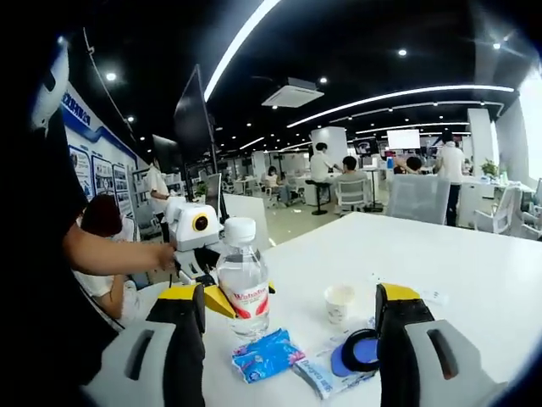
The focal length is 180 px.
Should I tell someone to clear more table space for the white cap at pixel 240,229 than for the cup?
a: yes b: no
b
Suppose the white cap at pixel 240,229 is rotated so it points at the cup. Does it then point right or left in the camera's view?
a: right b: left
a
If a tool must reach the white cap at pixel 240,229 from the side not facing the cup, is that left or right, from the camera's view?
a: right b: left
b
Suppose a radar at the camera lens pinged once. Would the echo off the blue packet at pixel 268,356 arrive before the echo off the white strip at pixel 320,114?
a: no b: yes
b
If a depth map placed the white strip at the distance where the blue packet at pixel 268,356 really is, would the mapped distance for the white strip be too low or too high?
a: too high b: too low
b
Which would hide a smaller part of the camera image when carried close to the lens, the cup or the white cap at pixel 240,229?
a: the cup b: the white cap
b
